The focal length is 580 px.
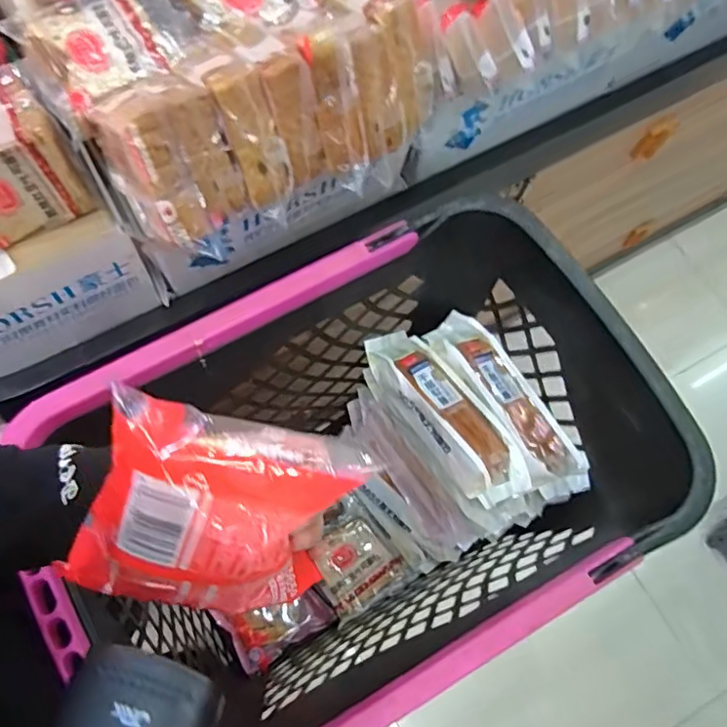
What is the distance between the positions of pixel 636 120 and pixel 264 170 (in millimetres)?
587

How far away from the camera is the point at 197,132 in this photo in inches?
18.07

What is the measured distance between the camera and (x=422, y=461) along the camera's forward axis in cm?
72.3

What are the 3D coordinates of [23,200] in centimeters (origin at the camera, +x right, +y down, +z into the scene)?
(-31.9, -15.0, 54.1)

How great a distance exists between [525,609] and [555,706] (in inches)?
36.55

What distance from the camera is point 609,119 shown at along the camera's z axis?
0.796 metres

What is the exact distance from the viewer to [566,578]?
1.580ft

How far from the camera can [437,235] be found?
627 mm

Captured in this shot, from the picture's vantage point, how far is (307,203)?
0.598 m

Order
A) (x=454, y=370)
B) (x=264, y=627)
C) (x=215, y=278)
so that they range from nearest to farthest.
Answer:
(x=215, y=278) → (x=454, y=370) → (x=264, y=627)

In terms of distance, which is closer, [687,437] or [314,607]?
[687,437]

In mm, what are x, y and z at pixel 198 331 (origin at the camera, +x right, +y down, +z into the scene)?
(-152, -27, 528)

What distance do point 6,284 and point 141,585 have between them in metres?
0.350

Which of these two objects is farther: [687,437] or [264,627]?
[264,627]

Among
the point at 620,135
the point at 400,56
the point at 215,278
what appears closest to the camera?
the point at 400,56

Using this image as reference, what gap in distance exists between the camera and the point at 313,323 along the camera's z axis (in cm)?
61.5

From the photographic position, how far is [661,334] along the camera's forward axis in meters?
1.565

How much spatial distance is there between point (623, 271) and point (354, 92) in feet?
4.423

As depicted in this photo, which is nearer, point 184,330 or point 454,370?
point 184,330

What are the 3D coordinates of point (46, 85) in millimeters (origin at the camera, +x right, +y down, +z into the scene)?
(-274, -235, 512)

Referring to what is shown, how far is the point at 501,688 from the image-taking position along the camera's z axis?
48.17 inches

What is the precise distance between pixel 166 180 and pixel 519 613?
1.440ft

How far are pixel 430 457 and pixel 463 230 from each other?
0.836ft
